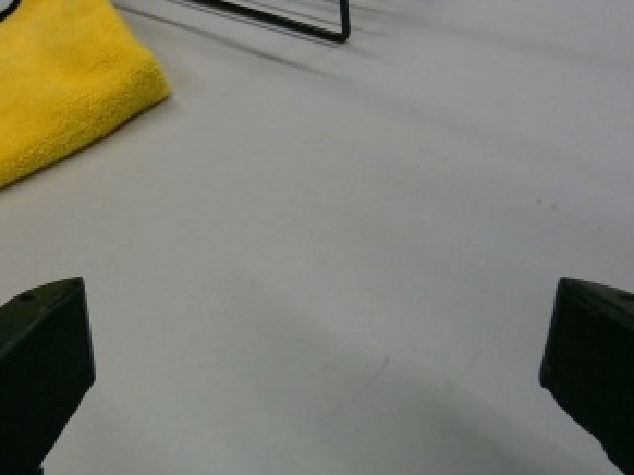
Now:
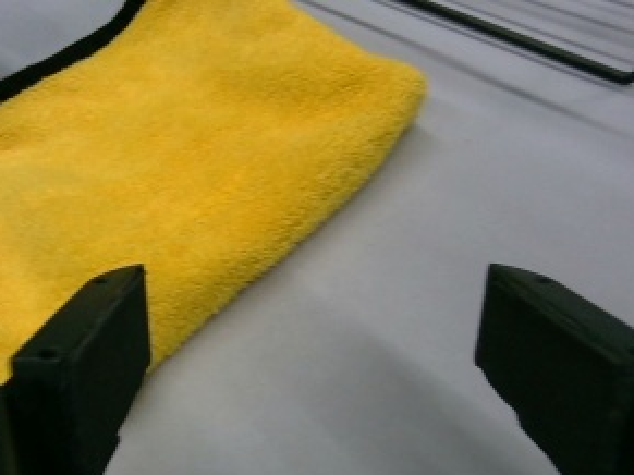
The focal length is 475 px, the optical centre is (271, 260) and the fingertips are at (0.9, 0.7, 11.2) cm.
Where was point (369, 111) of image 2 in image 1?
[108, 81]
